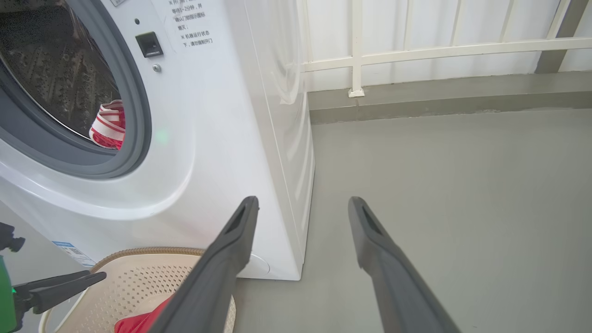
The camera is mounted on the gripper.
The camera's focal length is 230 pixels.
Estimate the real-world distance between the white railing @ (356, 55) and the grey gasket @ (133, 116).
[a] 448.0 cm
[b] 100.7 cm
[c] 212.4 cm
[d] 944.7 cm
[b]

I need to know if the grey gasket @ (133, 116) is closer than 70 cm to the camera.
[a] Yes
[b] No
[a]

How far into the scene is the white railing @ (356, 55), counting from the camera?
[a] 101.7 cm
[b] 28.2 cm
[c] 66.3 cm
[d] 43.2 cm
[a]

